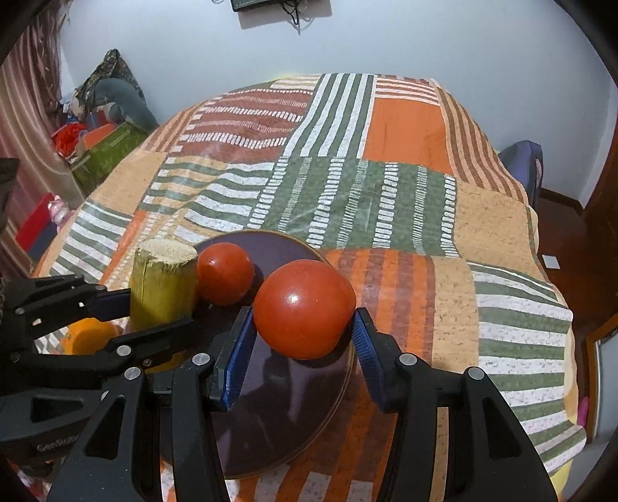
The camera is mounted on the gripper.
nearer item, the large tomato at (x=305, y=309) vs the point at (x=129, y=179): large tomato at (x=305, y=309)
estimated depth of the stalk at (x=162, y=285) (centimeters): 10.1
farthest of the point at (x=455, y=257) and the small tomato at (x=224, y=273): point at (x=455, y=257)
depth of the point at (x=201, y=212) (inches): 10.3
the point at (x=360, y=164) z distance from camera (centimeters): 25.3
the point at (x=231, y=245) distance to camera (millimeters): 163
